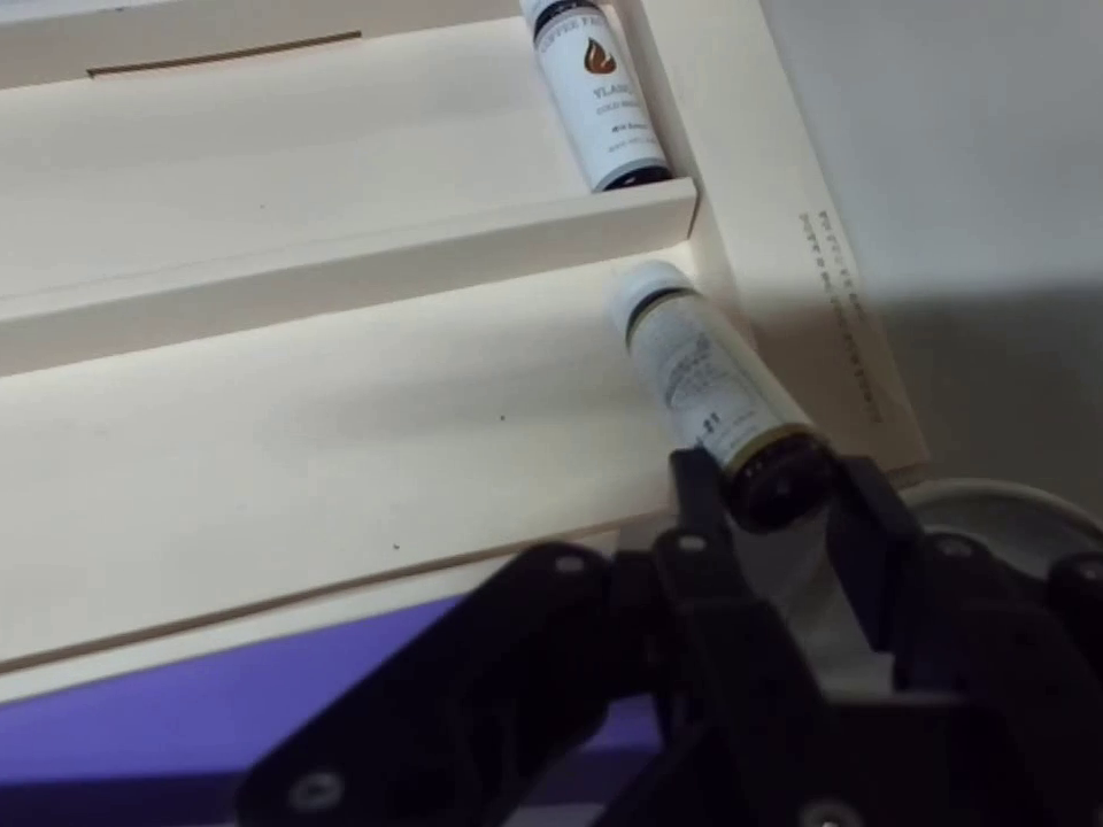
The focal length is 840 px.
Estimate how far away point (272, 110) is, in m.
0.252
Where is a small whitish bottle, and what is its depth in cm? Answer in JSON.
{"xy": [712, 373], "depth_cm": 18.3}
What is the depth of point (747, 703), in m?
0.086
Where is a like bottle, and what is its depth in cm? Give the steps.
Location: (600, 97)
Edge pixels: (553, 106), (632, 74)
Apparent size = sqrt((632 - 553)**2 + (106 - 74)**2) = 85 px
True size ~ 2.5 cm
Distance = focal length * true size / apparent size = 840 * 2.5 / 85 = 24.7 cm
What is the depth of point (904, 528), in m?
0.136
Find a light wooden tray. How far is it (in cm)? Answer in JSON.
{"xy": [793, 151], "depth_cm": 23.9}
